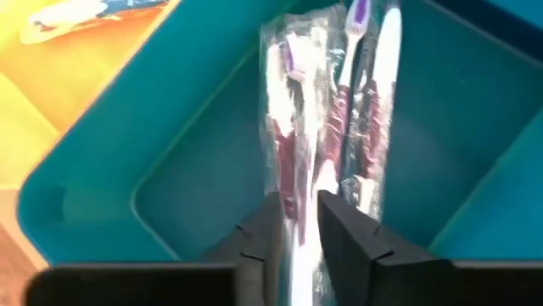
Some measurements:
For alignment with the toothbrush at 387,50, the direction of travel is right.
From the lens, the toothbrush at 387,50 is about 15.3 cm away.
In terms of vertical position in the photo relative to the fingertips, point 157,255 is further down.
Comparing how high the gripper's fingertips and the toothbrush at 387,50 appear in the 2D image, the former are lower.
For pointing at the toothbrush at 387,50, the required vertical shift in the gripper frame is up.
